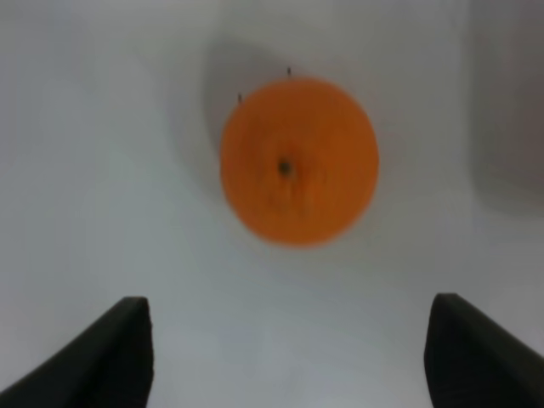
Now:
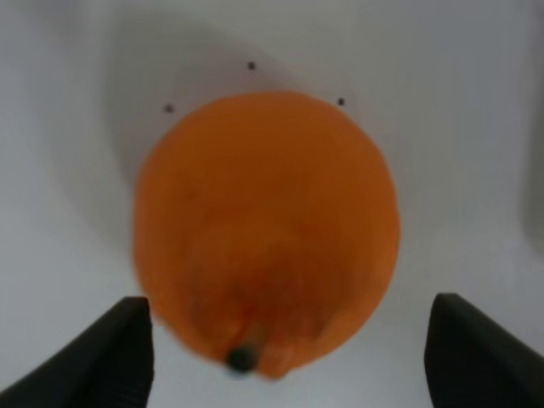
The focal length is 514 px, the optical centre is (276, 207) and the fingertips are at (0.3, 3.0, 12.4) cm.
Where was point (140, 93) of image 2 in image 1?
[222, 87]
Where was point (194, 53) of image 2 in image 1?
[255, 61]
